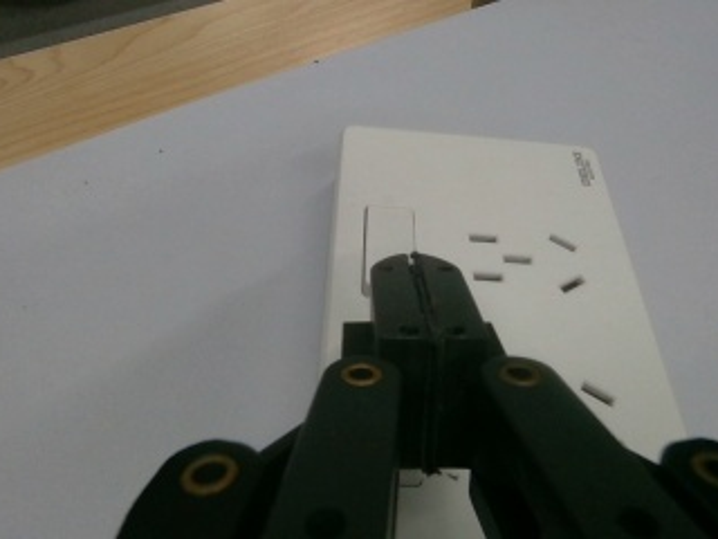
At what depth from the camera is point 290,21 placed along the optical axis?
26.4 cm

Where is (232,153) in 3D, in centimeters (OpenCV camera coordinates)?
(-4.7, -4.3, 18.0)

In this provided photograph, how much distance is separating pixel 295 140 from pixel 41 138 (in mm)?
110

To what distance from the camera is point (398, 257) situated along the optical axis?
0.348 feet

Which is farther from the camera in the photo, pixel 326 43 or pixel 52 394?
pixel 326 43

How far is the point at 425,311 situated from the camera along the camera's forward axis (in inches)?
3.45

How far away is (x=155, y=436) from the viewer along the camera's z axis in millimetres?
124

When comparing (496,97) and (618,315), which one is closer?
(618,315)

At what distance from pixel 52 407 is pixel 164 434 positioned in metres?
0.031

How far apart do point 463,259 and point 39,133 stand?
0.614ft

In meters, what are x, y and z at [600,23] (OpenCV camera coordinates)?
(0.128, -0.130, 0.255)

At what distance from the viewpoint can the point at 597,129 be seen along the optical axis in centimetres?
20.6

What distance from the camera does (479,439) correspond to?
2.95 inches

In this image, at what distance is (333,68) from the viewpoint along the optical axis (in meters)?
0.212

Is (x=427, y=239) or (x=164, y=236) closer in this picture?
(x=427, y=239)

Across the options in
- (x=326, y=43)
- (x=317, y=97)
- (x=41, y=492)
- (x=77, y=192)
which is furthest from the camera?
(x=326, y=43)

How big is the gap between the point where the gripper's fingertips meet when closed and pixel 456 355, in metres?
0.036

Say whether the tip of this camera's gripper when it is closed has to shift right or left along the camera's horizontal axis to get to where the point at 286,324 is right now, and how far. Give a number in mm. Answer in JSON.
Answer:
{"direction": "left", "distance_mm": 32}

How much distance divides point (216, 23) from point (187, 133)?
0.358ft

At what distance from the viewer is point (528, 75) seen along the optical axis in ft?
0.732

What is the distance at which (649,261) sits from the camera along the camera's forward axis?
6.67 inches

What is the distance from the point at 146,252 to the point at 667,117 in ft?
0.731

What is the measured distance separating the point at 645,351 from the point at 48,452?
152 mm

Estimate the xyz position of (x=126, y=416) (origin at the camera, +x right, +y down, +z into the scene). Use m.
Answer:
(-0.061, 0.038, 0.126)

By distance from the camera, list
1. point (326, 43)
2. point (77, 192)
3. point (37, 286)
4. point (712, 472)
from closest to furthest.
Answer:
point (712, 472), point (37, 286), point (77, 192), point (326, 43)

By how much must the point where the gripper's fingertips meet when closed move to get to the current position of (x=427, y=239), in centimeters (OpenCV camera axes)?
(0.8, -1.5, 2.2)

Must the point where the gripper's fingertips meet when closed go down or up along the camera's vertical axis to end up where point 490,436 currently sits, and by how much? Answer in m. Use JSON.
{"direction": "down", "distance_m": 0.018}
